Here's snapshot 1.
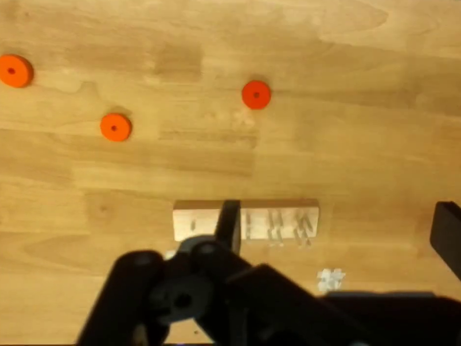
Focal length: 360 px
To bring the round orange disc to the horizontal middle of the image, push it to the right.
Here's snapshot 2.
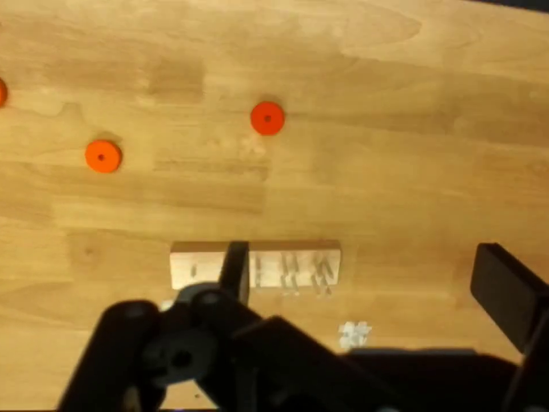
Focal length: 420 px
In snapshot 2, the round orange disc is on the left.
